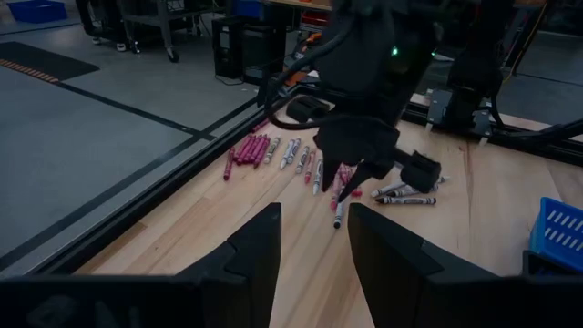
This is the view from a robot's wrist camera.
How distant is the silvery-grey crayon at x=306, y=148 from the gripper fingertips, in metres? Roughly is fine.
roughly 0.41 m
Side offset from my fingertips to the grey crayon at x=276, y=141, in metres? Roughly is fine.
left by 0.04 m
How far must the jaws travel forward to reach the level of the grey crayon at x=276, y=141, in metres? Roughly is fine.
roughly 0.42 m
